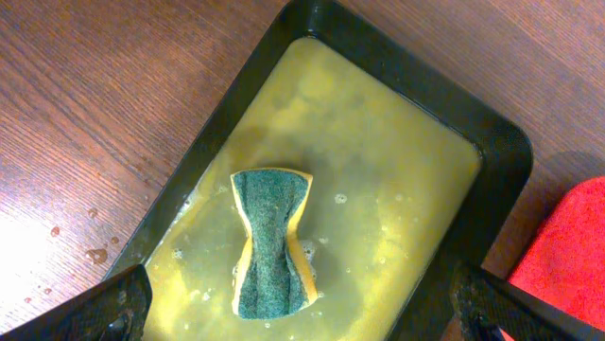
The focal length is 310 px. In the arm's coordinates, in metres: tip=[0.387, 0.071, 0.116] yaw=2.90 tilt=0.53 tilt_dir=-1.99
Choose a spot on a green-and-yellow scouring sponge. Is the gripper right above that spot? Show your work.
Green-and-yellow scouring sponge: at (272, 241)
Spot straight below the gripper: (285, 236)
Error right in the image ≈ -0.008 m
Error up in the image ≈ -0.002 m
Image right, in the arm's axes = (cos(yaw), sin(yaw)) = (cos(2.90), sin(2.90)) = (-0.971, 0.239)
Image up, in the arm's axes = (-sin(yaw), cos(yaw)) = (-0.239, -0.971)
Move = error right × image right + error up × image up = -0.008 × (-0.971, 0.239) + (-0.002) × (-0.239, -0.971) = (0.008, 0.000) m
New position = tip + move = (0.387, 0.071) + (0.008, 0.000) = (0.395, 0.071) m
Length of the move = √(0.008² + 0.000²) = 0.008 m
Lined up (within 0.02 m)? 0.008 < 0.02, so yes
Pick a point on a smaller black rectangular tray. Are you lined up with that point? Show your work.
Smaller black rectangular tray: at (492, 142)
Spot straight below the gripper: (285, 236)
Error right in the image ≈ 0.150 m
Error up in the image ≈ 0.065 m
Image right, in the arm's axes = (cos(yaw), sin(yaw)) = (cos(2.90), sin(2.90)) = (-0.971, 0.239)
Image up, in the arm's axes = (-sin(yaw), cos(yaw)) = (-0.239, -0.971)
Move = error right × image right + error up × image up = 0.150 × (-0.971, 0.239) + 0.065 × (-0.239, -0.971) = (-0.161, -0.027) m
New position = tip + move = (0.387, 0.071) + (-0.161, -0.027) = (0.226, 0.044) m
Length of the move = √((-0.161)² + (-0.027)²) = 0.163 m
Lined up (within 0.02 m)? 0.163 ≥ 0.02, so no
